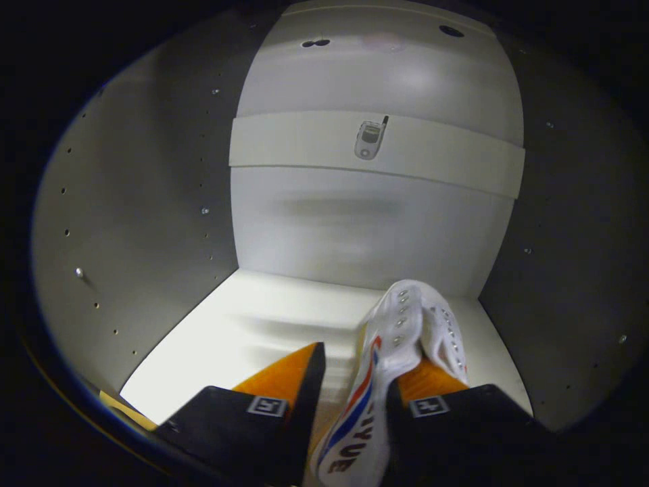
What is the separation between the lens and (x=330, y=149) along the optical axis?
0.678ft

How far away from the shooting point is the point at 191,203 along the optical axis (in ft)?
0.632

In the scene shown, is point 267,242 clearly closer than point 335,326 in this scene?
No

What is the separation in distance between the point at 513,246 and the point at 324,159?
230mm

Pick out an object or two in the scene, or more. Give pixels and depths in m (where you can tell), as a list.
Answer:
- open shoe cabinet (134,223)
- white shoe (401,331)
- cabinet floor (236,337): 0.178 m

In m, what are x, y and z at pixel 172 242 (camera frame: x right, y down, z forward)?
(-0.145, -0.003, 0.173)

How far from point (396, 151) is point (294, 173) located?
0.108 meters

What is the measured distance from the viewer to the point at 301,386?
0.272 feet

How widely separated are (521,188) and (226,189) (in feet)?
1.115

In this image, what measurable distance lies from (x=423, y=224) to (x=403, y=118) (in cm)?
13.0

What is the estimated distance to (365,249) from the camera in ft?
0.802

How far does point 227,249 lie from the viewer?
0.269m

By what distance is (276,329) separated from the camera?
0.194 metres

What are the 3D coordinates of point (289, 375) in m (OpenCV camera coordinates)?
(-0.021, 0.076, 0.094)

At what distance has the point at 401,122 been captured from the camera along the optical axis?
17.9cm

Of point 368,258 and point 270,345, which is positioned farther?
point 368,258

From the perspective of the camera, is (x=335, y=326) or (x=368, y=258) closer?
(x=335, y=326)

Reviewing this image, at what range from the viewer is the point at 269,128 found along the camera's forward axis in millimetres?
209
